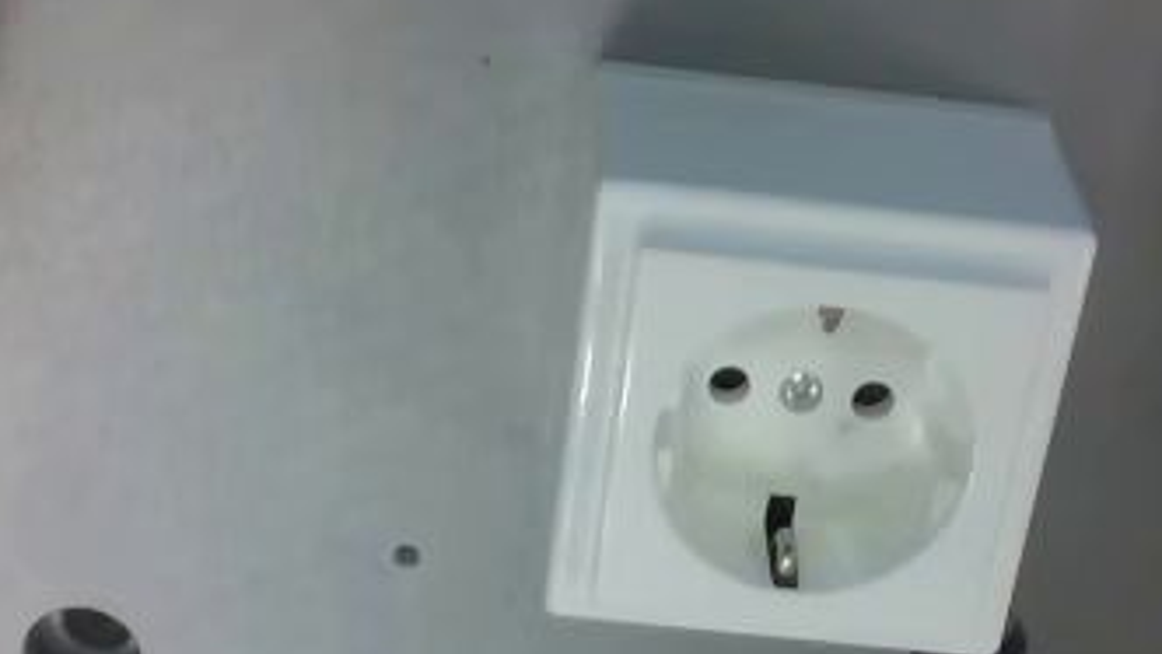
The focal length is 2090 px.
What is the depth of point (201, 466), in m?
0.32
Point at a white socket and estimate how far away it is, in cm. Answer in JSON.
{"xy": [831, 278], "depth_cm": 25.1}
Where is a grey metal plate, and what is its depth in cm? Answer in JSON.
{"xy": [208, 333], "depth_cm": 30.7}
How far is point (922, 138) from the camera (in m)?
0.28
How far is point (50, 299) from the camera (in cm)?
30.4
